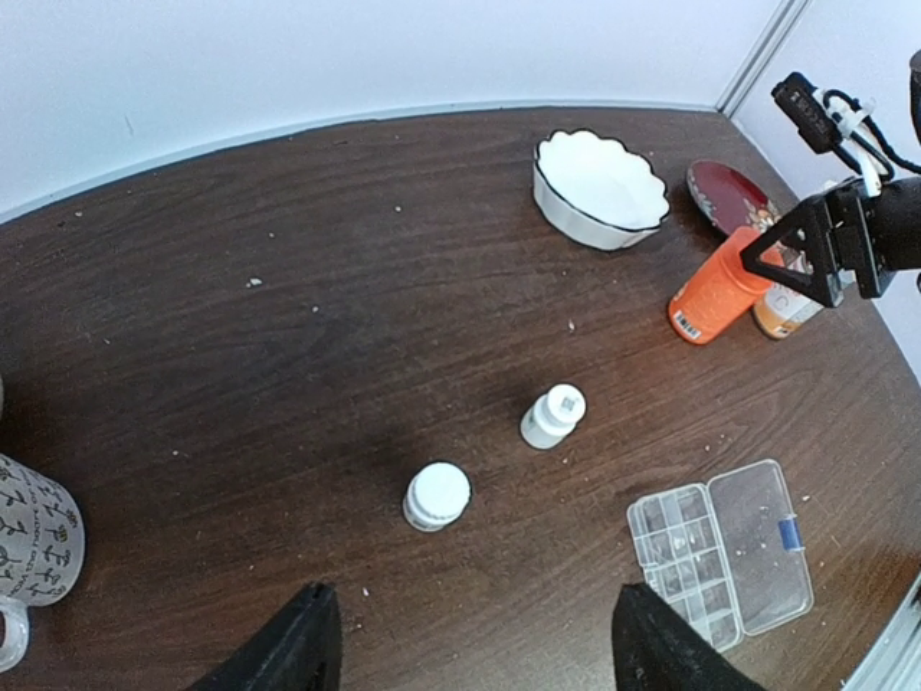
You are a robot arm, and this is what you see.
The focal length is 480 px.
Horizontal side of the fingertips where the orange bottle appears: right
Direction to move the gripper sideways, toward the lid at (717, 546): right.
Sliding the orange bottle over to the lid would move it in the image in this vertical direction: down.
